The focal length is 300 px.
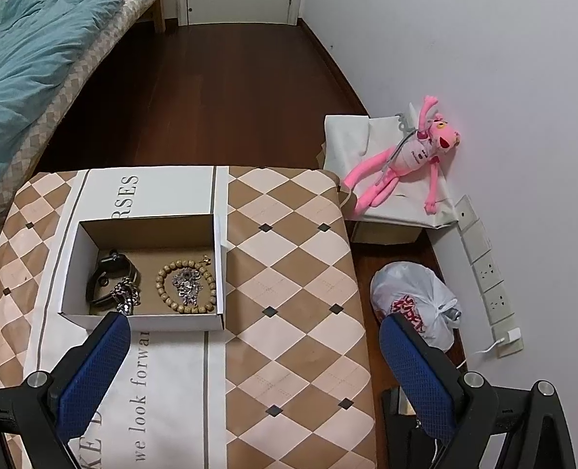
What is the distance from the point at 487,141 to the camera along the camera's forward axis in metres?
0.62

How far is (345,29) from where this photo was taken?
1298 millimetres

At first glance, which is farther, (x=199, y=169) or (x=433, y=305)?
(x=433, y=305)

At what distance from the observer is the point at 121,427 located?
248 millimetres

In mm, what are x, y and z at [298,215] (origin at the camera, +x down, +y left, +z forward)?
(-27, -13, 438)

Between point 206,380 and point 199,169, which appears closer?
point 206,380

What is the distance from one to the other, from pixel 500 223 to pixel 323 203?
502 mm

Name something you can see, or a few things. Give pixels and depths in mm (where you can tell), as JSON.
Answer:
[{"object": "silver chain", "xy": [126, 295]}, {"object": "white cardboard box", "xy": [73, 249], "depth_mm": 280}, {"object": "white plastic bag", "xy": [417, 303], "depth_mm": 691}, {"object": "silver pendant", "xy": [185, 283], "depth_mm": 354}, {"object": "black watch", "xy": [105, 276], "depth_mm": 337}, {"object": "wooden bead bracelet", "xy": [164, 294]}]

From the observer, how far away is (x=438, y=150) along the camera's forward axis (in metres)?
0.72

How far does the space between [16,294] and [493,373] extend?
102.6 centimetres

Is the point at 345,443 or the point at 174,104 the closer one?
the point at 345,443

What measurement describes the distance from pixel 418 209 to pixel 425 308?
29.6cm

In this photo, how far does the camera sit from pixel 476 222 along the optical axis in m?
0.70

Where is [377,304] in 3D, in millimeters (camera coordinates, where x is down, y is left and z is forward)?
(188, -245, 781)

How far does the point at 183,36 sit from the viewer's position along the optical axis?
169.1 centimetres

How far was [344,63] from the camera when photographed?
4.594 feet

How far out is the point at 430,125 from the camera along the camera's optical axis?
2.417 ft

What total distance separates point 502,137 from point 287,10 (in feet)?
6.73
